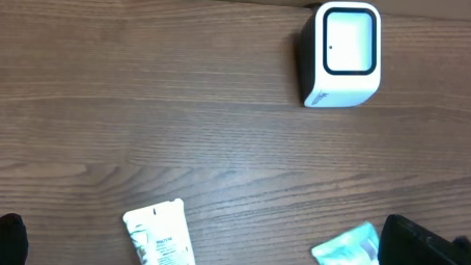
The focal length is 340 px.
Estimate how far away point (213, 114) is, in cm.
45.7
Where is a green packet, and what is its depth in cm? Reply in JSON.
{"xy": [347, 255], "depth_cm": 41.8}
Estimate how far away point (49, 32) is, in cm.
46.7
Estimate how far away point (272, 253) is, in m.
0.41
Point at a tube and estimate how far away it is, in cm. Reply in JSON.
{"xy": [156, 222], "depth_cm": 38.2}
